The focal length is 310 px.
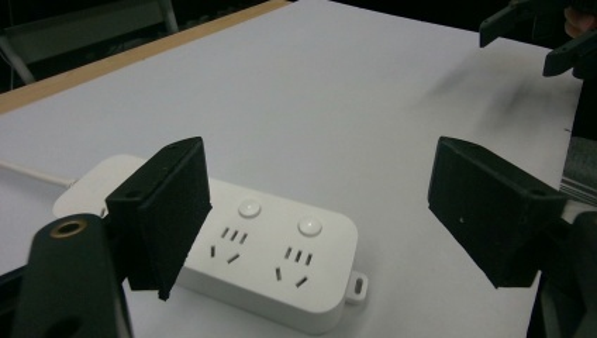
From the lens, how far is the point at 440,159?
10.0cm

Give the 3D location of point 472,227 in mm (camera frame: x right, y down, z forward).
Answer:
(50, 17, 88)

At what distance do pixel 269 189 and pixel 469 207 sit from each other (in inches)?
7.35

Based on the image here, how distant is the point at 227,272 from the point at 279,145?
0.496 ft

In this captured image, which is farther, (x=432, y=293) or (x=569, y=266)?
(x=432, y=293)

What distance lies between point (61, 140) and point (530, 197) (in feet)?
1.245

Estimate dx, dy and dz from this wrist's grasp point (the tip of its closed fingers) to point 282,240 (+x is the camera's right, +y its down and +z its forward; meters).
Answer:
(-0.015, 0.049, 0.082)

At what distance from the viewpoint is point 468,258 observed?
212 millimetres

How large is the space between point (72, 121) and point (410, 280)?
36.7 centimetres

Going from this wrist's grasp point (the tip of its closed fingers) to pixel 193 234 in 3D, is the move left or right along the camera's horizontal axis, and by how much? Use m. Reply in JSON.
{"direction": "left", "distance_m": 0.038}

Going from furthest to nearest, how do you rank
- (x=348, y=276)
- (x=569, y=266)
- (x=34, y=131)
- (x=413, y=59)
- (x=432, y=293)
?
(x=413, y=59) → (x=34, y=131) → (x=432, y=293) → (x=348, y=276) → (x=569, y=266)

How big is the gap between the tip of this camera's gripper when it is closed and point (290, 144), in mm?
196

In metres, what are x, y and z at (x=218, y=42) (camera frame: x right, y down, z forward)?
(-0.129, -0.204, 0.491)

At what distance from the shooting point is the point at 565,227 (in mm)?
72

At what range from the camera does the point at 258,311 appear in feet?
0.592

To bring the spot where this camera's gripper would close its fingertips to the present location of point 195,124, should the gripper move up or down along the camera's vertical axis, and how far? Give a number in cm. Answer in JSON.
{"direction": "up", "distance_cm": 4.3}

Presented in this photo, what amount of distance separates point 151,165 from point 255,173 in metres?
0.183

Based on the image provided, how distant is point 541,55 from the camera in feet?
1.479

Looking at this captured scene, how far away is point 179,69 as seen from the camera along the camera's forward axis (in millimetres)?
421

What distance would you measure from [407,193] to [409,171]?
0.092 ft

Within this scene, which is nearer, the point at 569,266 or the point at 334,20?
the point at 569,266

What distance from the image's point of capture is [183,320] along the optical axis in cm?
18.3

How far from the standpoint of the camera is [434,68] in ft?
1.382

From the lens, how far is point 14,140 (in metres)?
0.308

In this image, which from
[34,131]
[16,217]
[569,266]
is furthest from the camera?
[34,131]

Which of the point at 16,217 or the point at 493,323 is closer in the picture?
the point at 493,323

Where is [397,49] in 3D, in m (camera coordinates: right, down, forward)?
(0.152, -0.183, 0.467)
